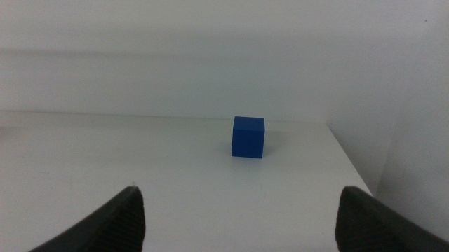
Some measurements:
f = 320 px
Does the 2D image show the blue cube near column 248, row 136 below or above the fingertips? Above.
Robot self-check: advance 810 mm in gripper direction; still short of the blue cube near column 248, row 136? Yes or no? No.
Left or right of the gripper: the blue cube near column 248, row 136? Right.
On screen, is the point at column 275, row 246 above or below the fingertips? Below.
